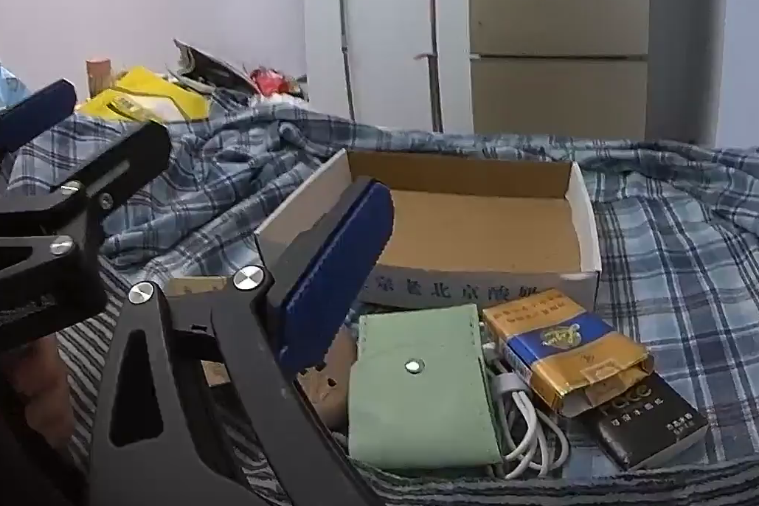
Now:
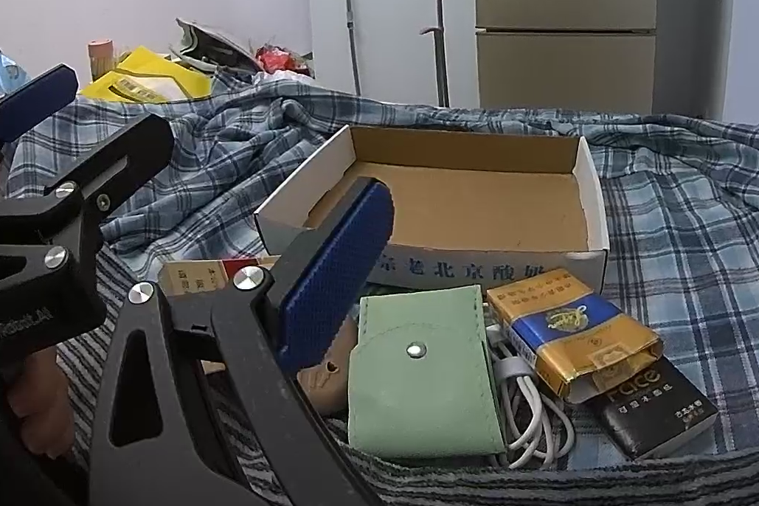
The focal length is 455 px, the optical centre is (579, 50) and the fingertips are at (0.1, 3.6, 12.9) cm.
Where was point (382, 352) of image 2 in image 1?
[381, 368]
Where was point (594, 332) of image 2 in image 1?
[586, 348]
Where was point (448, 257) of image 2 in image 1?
[444, 278]
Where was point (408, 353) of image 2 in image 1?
[406, 369]
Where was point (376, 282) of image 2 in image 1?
[375, 302]
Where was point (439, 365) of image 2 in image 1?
[437, 380]
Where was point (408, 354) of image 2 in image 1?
[406, 370]
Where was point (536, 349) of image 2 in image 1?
[531, 365]
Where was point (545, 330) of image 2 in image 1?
[539, 347]
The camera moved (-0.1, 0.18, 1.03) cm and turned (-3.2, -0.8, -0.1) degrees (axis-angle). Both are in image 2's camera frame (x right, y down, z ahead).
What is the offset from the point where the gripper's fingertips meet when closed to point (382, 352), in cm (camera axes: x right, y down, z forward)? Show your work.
Same point in image 1: (381, 368)
Lens distortion: too large to triangulate
Estimated depth ≈ 16.8 cm
Right of the camera ≈ -9.5 cm
Down from the camera ≈ 14.6 cm
Offset = (right, down, depth) - fingertips = (-9.5, 14.6, 16.8) - (0.1, 3.6, 12.9) = (-9.6, 11.0, 3.9) cm
Between the fingers? no
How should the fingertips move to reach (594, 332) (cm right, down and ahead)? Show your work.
Same point in image 1: (586, 348)
Lens distortion: too large to triangulate
Estimated depth ≈ 18.8 cm
Right of the camera ≈ 0.7 cm
Down from the camera ≈ 13.5 cm
Offset = (right, down, depth) - fingertips = (0.7, 13.5, 18.8) - (0.1, 3.6, 12.9) = (0.6, 9.9, 5.9) cm
Between the fingers? no
